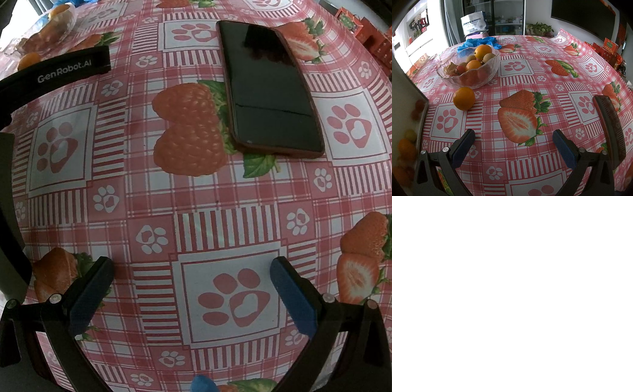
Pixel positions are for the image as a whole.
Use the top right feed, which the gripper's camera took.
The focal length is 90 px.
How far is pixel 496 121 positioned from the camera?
5.22 inches

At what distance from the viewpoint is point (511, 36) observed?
0.404 meters

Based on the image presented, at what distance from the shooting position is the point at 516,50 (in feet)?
0.919

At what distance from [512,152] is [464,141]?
59mm

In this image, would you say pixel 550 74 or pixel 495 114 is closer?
pixel 495 114

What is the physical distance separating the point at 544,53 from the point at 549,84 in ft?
0.544

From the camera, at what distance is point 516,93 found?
0.163 m

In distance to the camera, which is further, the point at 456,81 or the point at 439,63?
the point at 439,63

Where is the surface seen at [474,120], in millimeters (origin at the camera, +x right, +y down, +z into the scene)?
(-61, 27, 134)

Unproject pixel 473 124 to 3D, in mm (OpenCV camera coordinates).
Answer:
(-60, 33, 129)

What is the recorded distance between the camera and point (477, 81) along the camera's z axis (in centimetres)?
15.7

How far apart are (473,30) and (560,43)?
123.4cm

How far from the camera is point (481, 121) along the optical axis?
0.435 feet

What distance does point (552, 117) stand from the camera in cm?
13.4

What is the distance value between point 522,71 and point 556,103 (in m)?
0.106

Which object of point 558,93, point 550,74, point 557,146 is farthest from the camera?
point 550,74

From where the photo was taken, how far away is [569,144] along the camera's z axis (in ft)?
0.239
